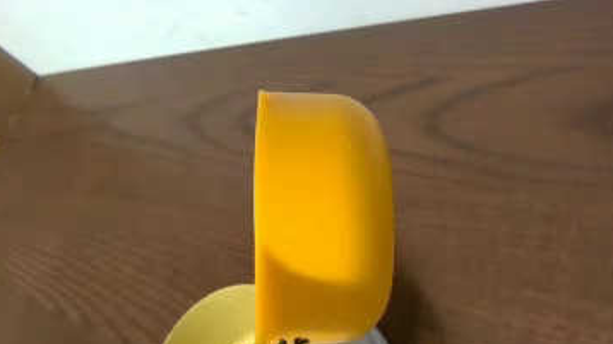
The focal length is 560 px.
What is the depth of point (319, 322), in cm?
9.9
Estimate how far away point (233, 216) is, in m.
0.503
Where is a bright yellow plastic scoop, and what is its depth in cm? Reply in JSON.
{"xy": [326, 228], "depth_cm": 10.0}
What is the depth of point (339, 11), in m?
0.510
